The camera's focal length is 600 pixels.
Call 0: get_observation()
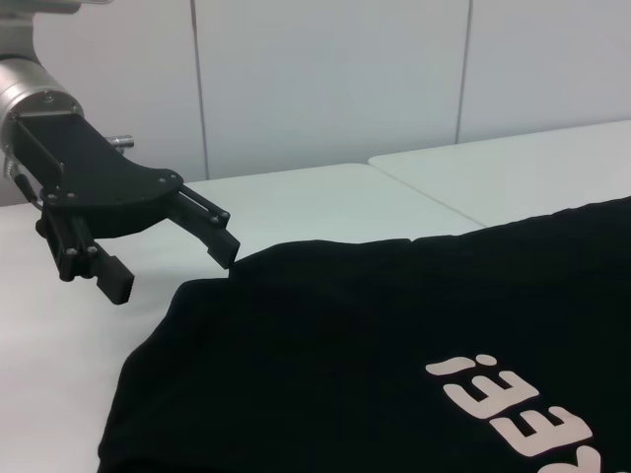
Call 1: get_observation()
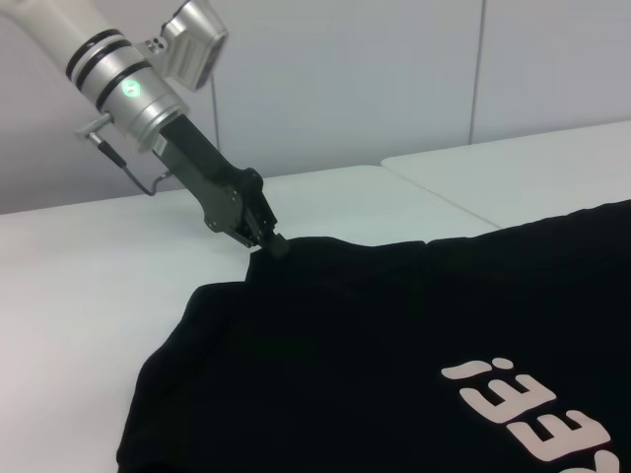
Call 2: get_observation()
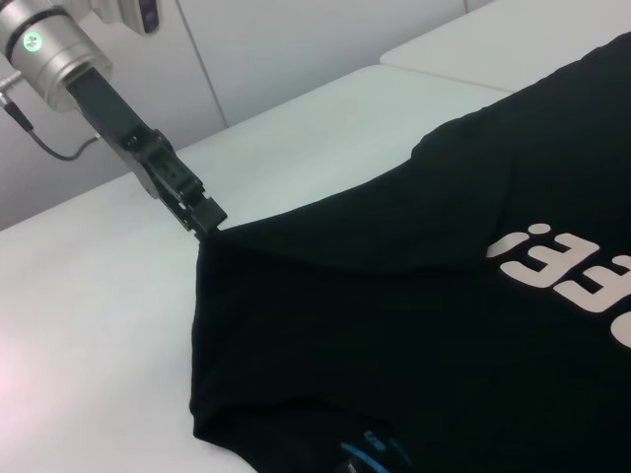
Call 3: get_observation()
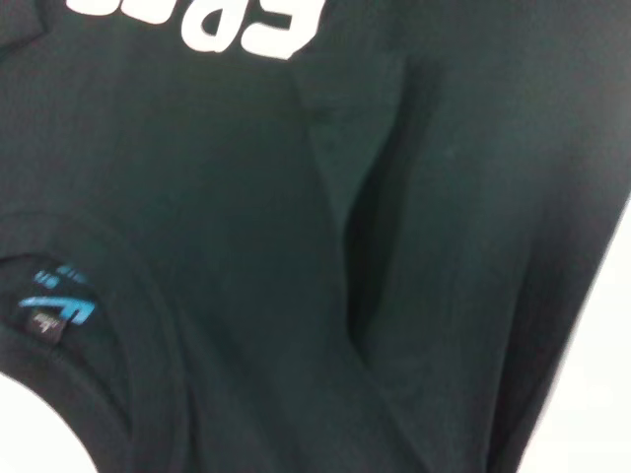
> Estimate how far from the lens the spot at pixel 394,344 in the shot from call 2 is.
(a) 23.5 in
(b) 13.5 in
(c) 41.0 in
(b) 13.5 in
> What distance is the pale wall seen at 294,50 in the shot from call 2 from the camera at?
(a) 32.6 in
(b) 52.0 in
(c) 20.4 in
(a) 32.6 in
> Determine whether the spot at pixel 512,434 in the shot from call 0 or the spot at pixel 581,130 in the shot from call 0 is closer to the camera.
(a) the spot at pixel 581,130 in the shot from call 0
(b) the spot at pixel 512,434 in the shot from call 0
(b) the spot at pixel 512,434 in the shot from call 0
